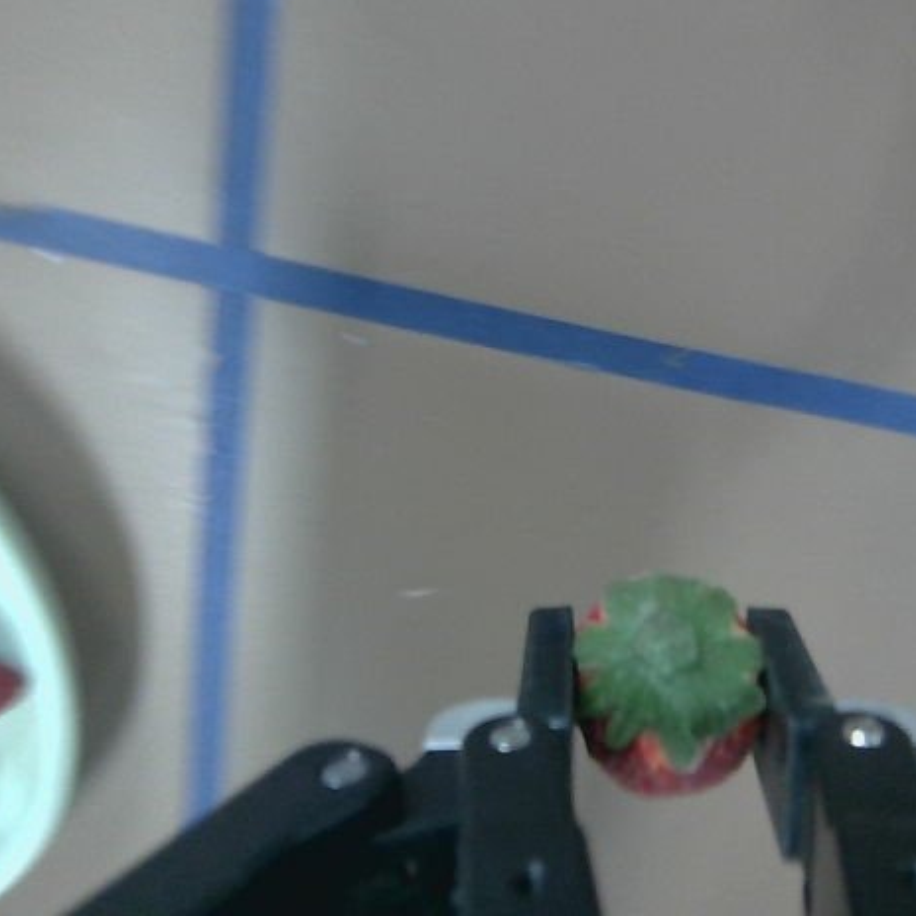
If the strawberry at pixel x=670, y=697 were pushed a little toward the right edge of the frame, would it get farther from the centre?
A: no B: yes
B
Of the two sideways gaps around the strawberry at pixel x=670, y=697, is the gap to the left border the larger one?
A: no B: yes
B
